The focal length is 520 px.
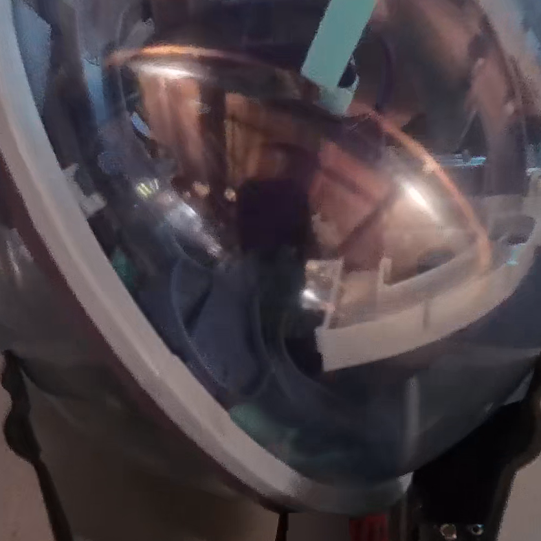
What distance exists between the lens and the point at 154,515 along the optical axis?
16.0 centimetres

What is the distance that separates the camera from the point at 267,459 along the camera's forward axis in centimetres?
8.8

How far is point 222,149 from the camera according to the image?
97 mm

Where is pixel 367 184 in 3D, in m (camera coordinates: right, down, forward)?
(0.017, -0.014, 0.098)

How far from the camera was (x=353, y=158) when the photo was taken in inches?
3.90

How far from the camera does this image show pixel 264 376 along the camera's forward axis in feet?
0.30

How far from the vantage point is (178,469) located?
109mm

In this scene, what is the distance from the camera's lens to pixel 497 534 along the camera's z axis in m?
0.07

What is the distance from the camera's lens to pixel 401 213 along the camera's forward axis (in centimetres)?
9.8

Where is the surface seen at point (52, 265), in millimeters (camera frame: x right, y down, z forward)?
(-34, 0, 83)

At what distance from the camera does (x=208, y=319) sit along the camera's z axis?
0.09 metres
